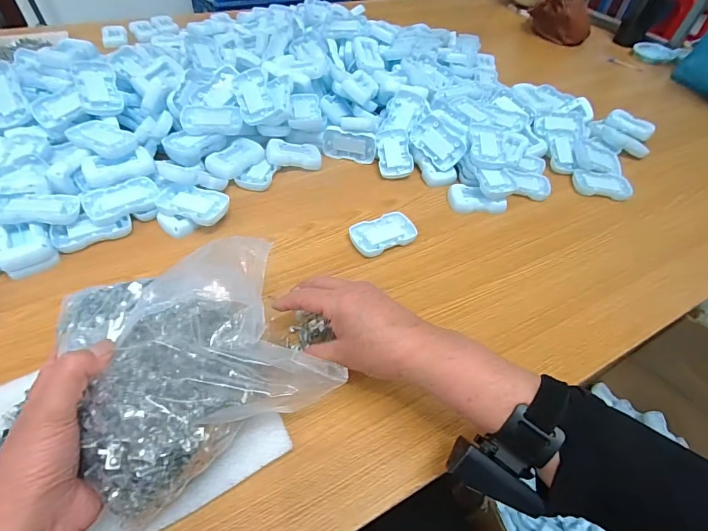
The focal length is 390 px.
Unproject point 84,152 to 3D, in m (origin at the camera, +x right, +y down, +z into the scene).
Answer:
(-0.372, -0.156, 0.535)

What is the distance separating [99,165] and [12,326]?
0.758 ft

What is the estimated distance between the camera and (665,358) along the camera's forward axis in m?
0.888

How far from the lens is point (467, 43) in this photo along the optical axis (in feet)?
3.261

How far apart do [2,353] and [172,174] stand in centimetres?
27.0

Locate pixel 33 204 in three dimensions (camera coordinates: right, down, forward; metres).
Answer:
(-0.403, -0.077, 0.485)

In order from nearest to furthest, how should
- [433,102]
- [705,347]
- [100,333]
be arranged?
[100,333] → [433,102] → [705,347]

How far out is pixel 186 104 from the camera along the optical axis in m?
0.609

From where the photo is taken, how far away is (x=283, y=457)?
13.52 inches

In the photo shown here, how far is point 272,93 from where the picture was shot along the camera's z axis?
60.1cm

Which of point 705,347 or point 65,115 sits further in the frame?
point 705,347

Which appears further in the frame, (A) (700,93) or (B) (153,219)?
(A) (700,93)

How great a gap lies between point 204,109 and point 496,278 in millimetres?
504

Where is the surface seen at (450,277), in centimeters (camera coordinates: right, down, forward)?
(12.6, 1.6, 50.5)

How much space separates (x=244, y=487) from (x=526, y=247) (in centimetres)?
46.4

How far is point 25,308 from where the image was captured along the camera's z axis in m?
0.428

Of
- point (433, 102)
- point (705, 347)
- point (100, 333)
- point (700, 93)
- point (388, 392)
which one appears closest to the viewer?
point (100, 333)

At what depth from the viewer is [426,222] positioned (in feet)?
1.878

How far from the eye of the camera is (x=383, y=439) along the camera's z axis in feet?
1.196

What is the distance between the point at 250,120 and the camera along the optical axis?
0.595 meters

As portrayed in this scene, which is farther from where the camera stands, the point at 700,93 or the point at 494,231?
the point at 700,93

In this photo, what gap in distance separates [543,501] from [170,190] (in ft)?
1.751

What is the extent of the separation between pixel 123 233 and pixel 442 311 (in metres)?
0.423
